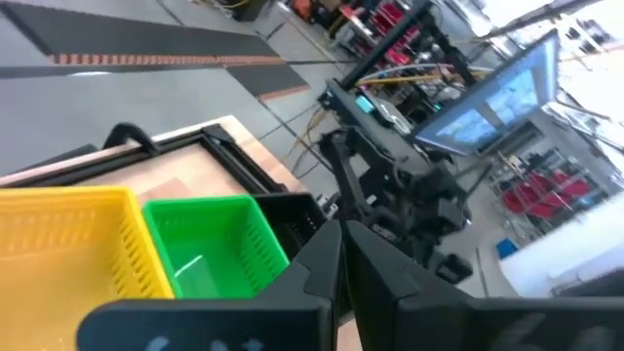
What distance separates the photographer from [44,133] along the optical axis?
1341 mm

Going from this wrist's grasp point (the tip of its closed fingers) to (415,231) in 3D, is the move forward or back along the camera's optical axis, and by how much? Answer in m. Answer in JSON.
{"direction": "forward", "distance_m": 0.361}

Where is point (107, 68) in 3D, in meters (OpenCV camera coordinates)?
(-1.218, -0.648, 1.840)

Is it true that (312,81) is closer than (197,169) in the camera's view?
No

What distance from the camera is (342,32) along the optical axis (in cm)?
534.8

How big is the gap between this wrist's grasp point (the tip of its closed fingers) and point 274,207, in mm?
274

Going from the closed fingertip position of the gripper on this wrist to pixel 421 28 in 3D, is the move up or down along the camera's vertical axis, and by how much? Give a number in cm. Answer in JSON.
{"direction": "up", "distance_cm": 55.0}

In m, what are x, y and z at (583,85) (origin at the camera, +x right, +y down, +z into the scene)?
(3.475, -1.209, 4.036)

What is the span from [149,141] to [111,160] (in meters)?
0.067

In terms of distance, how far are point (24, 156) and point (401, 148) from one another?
1456mm

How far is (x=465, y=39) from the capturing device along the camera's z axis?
4.374 meters

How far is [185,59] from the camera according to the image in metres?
2.432

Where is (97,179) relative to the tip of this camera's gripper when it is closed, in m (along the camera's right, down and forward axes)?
(-0.336, -0.017, 0.359)

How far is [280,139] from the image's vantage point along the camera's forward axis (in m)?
2.562

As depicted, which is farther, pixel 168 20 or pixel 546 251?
pixel 546 251

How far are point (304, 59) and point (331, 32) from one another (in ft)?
4.552

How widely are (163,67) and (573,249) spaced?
14.192 ft

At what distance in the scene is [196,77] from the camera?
2387mm

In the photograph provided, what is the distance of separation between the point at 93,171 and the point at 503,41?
4.999 meters

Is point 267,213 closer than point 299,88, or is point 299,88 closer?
point 267,213

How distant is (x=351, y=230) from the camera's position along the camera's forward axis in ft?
0.313

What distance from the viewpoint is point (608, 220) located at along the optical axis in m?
3.264

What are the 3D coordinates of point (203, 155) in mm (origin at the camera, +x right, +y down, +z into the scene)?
(-230, -48, 651)

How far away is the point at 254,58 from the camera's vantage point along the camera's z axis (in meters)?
3.329

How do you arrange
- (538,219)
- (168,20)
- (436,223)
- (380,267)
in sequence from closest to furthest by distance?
(380,267) → (436,223) → (168,20) → (538,219)

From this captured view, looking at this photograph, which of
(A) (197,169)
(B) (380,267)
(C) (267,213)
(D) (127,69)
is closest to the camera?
(B) (380,267)

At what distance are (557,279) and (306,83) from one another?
3.603 metres
